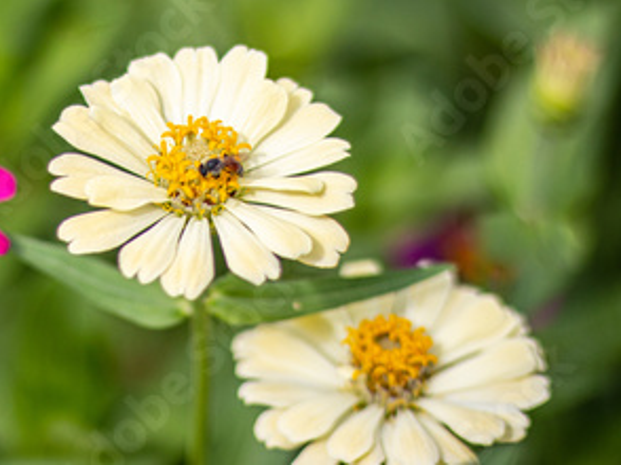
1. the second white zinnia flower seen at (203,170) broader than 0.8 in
Yep
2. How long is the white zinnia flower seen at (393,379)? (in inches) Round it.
About 2 in
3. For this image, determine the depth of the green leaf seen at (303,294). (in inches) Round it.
About 11 in
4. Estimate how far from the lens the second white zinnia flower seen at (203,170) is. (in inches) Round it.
About 11 in
